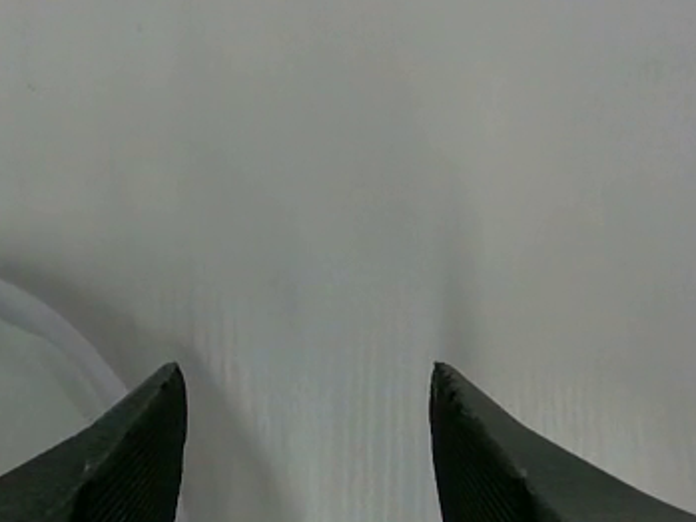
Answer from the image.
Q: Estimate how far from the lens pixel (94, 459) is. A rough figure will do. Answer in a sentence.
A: In camera coordinates, pixel (94, 459) has a depth of 0.10 meters.
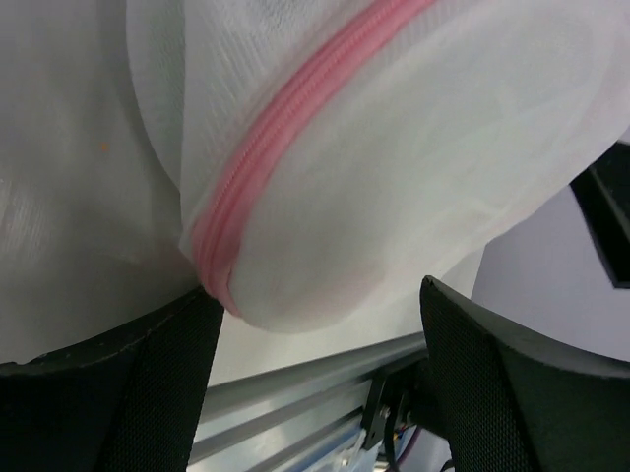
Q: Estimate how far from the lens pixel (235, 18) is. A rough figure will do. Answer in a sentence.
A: In camera coordinates, pixel (235, 18) has a depth of 0.08 meters.
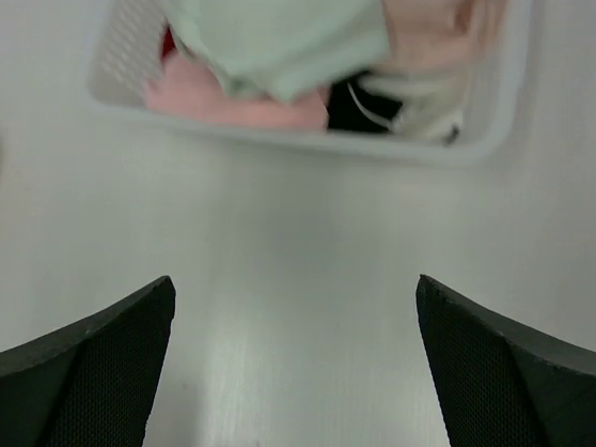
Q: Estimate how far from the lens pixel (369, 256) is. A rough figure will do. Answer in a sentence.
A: In camera coordinates, pixel (369, 256) has a depth of 0.38 meters.
